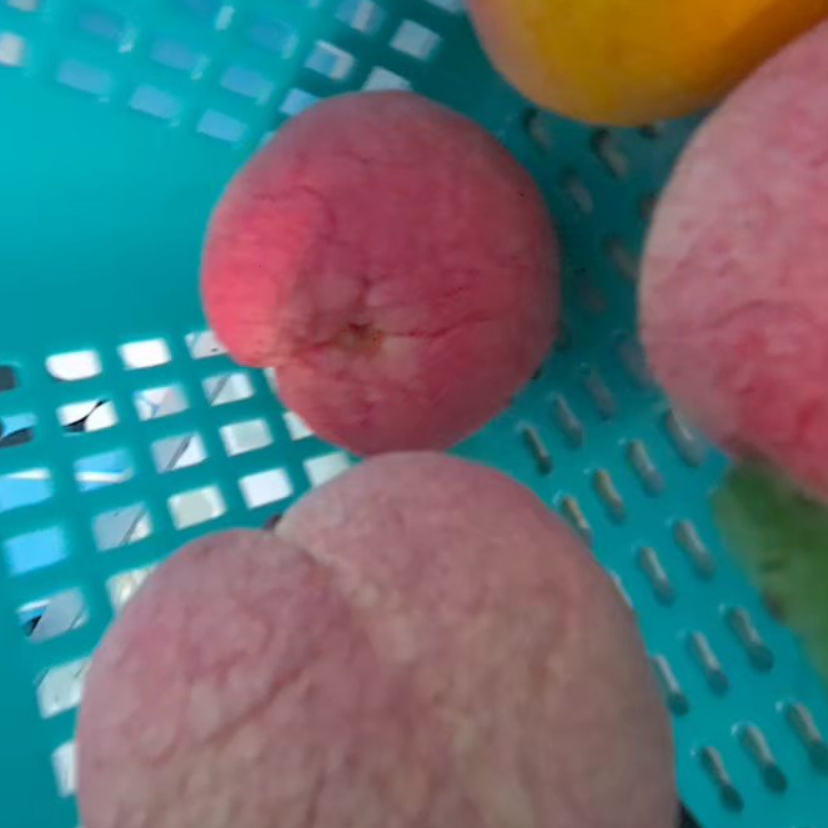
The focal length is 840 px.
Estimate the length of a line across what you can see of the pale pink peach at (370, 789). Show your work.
Actual size ≈ 5.3 cm
Edge pixels: (79, 789), (677, 789)
Apparent size = 677 − 79 = 598 px
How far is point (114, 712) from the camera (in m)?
0.073
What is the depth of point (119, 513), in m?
0.141
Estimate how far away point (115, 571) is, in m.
0.131
